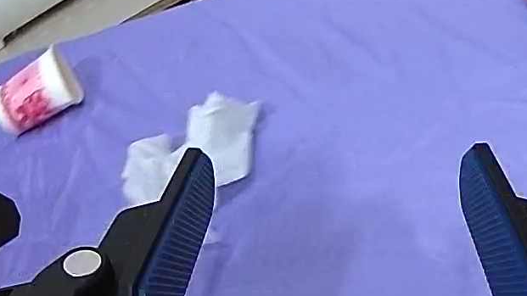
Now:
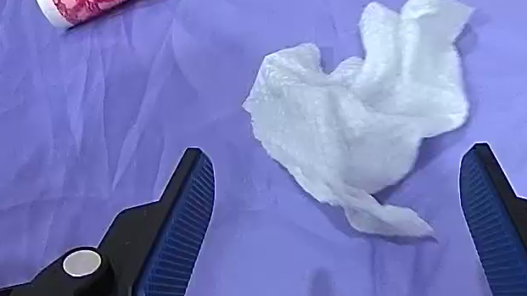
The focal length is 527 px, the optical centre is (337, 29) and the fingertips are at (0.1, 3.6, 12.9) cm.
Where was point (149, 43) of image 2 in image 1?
[72, 141]
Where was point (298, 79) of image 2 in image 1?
[146, 156]
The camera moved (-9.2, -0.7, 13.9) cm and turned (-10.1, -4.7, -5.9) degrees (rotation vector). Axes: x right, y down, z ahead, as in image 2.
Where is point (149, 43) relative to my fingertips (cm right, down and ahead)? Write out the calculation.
Match in image 1: (72, 141)
Lens distortion: too large to triangulate
Estimated depth ~ 31.2 cm
Right of the camera ~ -11.6 cm
Down from the camera ~ 0.9 cm
Offset = (right, down, depth) - fingertips = (-11.6, 0.9, 31.2) - (0.1, 3.6, 12.9) = (-11.7, -2.7, 18.3) cm
Would the fingertips close on that exact spot? no
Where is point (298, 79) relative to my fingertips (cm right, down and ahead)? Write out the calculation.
Match in image 1: (146, 156)
Lens distortion: too large to triangulate
Estimated depth ~ 22.0 cm
Right of the camera = (x - centre x) * depth / focal length = (298 - 337) * 22.0 / 527 = -1.6 cm
Down from the camera = (y - centre y) * depth / focal length = (79 - 29) * 22.0 / 527 = 2.1 cm
Offset = (right, down, depth) - fingertips = (-1.6, 2.1, 22.0) - (0.1, 3.6, 12.9) = (-1.7, -1.5, 9.1) cm
Would the fingertips close on that exact spot? no
